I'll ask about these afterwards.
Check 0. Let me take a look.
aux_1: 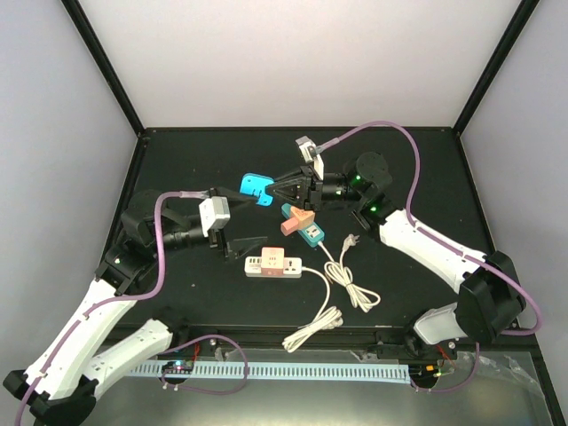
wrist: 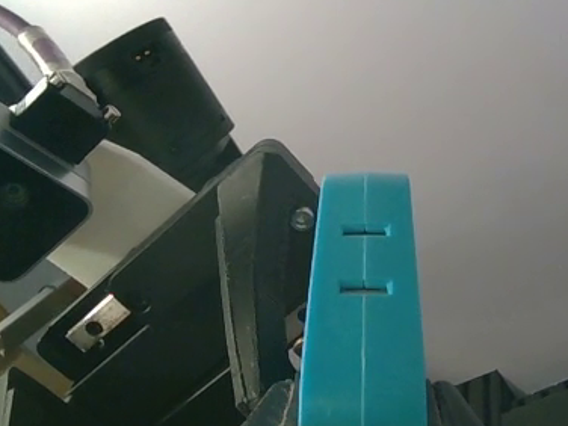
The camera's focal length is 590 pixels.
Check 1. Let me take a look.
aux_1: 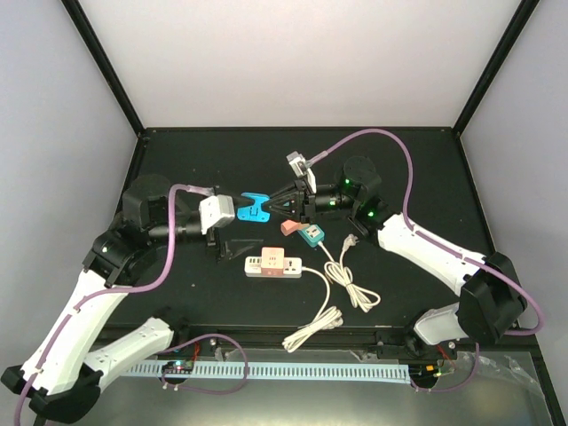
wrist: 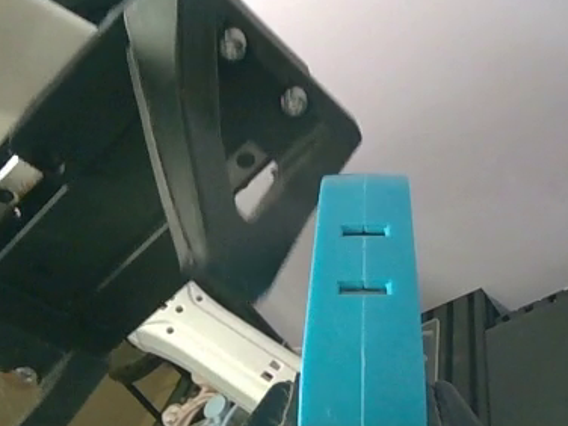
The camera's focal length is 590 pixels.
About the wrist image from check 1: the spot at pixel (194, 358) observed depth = 47 centimeters
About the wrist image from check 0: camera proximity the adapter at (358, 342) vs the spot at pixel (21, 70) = the adapter at (358, 342)
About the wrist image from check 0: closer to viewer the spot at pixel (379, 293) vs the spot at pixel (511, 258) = the spot at pixel (379, 293)
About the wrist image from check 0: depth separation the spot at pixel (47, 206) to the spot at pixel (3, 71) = 59 centimeters
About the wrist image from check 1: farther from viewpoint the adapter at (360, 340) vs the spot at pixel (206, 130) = the spot at pixel (206, 130)
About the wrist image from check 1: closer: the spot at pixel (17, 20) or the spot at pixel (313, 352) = the spot at pixel (313, 352)
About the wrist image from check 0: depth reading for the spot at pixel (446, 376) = 76 centimeters
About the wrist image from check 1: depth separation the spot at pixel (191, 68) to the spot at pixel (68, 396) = 4 centimeters
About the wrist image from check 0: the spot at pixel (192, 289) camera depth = 19 centimeters
